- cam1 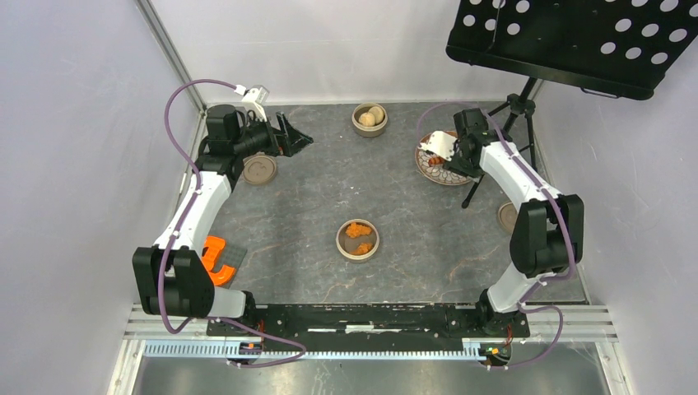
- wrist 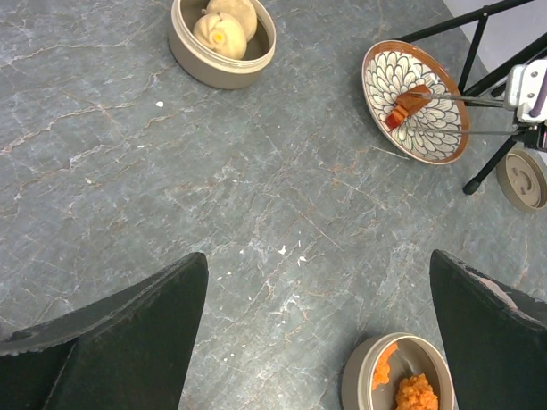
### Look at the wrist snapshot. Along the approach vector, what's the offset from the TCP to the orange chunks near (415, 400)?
2.3 centimetres

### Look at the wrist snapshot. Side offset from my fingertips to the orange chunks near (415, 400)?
right 10.1 centimetres

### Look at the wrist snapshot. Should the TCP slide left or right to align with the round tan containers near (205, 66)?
left

